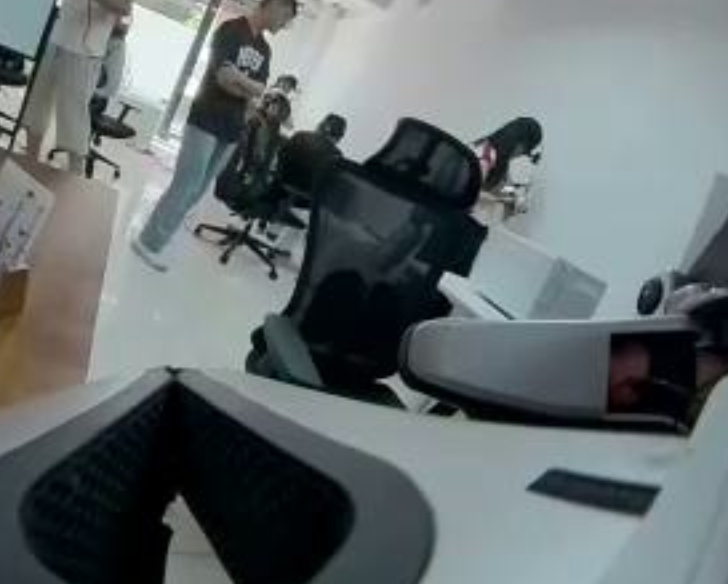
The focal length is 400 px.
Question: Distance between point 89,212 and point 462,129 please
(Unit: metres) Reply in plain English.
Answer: About 3.38 m apart.

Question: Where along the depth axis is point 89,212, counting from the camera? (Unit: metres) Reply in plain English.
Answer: I'd estimate 0.62 m.

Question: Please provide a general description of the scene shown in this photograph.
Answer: The photograph shows a bright indoor workspace with white walls, a glossy pale floor and several people in the background, some of them standing. Dark office chairs are placed around the room, and a white work surface occupies the foreground. The view is tilted, and dark gripper jaws appear at the lower left.

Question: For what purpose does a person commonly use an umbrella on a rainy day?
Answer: A person commonly uses an umbrella to stay dry in the rain.

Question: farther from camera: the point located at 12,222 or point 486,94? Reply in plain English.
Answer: point 486,94

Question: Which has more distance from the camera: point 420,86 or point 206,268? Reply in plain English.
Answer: Point 420,86 is further.

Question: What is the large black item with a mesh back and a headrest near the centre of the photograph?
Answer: It is an office chair.

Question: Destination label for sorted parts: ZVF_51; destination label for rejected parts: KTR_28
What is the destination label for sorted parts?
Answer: The destination label for sorted parts is ZVF_51.

